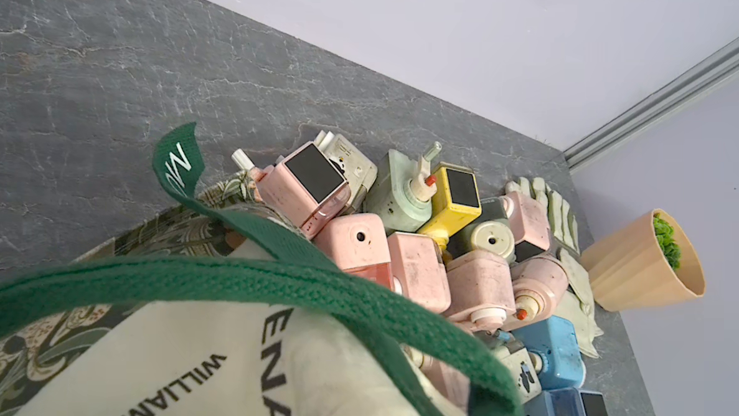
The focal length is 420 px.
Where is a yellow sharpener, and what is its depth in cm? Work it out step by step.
Location: (457, 200)
Edges: (431, 202), (478, 216)
Span in pixels = √((478 − 431)² + (216 − 202)²) = 49 px
Real span ≈ 5.2 cm
Distance from the camera = focal length × real span ÷ span in pixels = 420 × 5.2 ÷ 49 = 44.6 cm
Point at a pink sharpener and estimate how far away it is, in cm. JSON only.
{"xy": [415, 262], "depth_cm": 40.1}
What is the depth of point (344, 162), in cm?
44.9
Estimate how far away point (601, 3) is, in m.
0.576
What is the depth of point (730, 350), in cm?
62.9
